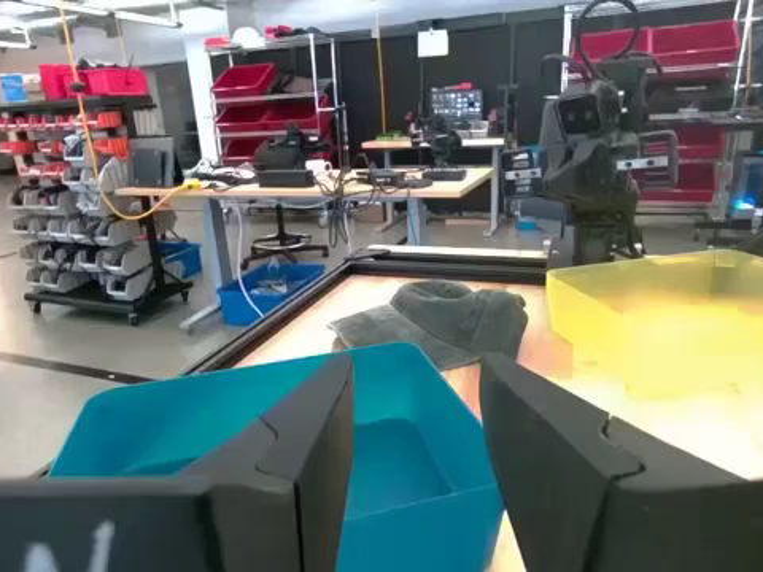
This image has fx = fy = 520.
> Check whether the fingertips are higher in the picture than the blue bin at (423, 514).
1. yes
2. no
1
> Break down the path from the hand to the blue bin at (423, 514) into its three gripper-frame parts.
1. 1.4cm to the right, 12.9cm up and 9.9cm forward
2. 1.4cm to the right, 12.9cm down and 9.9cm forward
2
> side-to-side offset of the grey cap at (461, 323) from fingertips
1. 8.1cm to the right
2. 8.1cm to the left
1
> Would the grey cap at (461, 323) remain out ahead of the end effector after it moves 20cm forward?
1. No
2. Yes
2
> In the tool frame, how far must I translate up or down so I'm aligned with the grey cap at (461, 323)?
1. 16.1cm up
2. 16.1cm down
2
